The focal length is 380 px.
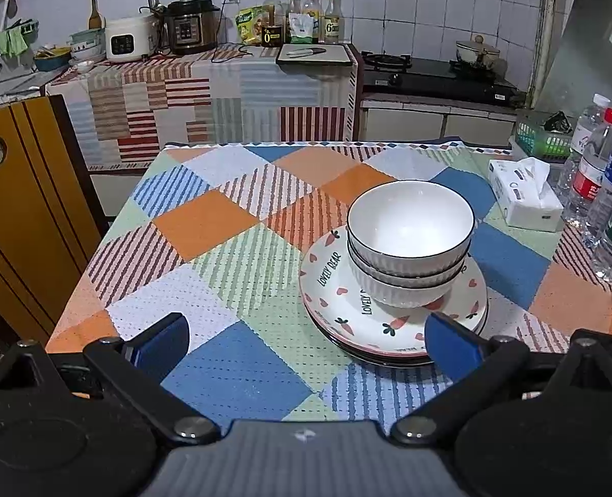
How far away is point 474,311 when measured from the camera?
0.361 meters

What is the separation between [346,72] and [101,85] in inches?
39.30

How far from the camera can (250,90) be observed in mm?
1355

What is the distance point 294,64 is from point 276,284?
3.626 ft

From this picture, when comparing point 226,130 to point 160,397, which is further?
point 226,130

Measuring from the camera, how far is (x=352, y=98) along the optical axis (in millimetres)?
1377

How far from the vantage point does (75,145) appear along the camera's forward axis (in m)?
0.637

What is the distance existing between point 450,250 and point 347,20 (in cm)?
164.2

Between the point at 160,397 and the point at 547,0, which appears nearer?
the point at 160,397

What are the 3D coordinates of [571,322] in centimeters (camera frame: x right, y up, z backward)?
(33.1, -9.7, -38.4)

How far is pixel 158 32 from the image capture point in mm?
1449

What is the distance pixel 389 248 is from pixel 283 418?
0.195 metres

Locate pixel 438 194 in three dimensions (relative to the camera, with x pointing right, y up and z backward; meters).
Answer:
(0.136, 0.054, -0.371)

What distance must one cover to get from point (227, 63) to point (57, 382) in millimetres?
1433

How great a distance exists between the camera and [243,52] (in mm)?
1414

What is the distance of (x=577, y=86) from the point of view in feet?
2.880

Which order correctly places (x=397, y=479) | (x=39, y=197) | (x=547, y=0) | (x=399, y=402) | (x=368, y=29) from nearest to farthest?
(x=397, y=479) < (x=399, y=402) < (x=39, y=197) < (x=547, y=0) < (x=368, y=29)

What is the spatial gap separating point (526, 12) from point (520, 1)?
0.251 ft

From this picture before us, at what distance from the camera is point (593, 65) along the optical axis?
0.795 metres

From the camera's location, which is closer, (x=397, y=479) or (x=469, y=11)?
(x=397, y=479)

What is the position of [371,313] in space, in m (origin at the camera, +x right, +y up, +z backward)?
(0.067, -0.067, -0.386)

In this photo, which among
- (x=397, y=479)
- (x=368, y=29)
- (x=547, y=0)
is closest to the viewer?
(x=397, y=479)

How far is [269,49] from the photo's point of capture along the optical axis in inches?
57.37
